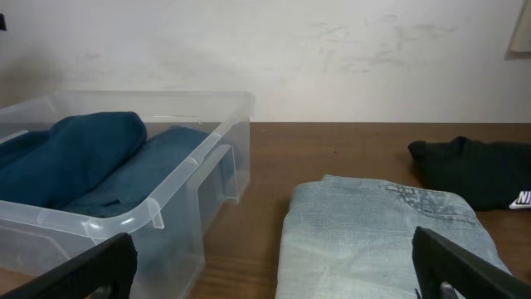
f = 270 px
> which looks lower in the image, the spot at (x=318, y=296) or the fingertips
The spot at (x=318, y=296).
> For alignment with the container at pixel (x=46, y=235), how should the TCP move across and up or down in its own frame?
Left 6.4 inches; down 2.8 inches.
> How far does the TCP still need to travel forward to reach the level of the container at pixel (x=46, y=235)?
3.2 inches.
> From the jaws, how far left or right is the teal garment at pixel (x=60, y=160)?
Left 10.3 inches.
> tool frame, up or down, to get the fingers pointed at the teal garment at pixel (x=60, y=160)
Down.
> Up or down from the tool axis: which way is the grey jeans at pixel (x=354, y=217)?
Down.
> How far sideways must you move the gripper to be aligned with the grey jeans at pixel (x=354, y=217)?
Right 3.6 inches.
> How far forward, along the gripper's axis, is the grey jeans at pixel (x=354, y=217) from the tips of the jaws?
5.8 inches.
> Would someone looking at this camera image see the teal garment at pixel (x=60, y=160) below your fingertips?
No.
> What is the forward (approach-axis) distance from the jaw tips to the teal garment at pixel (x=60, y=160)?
9.1 inches.
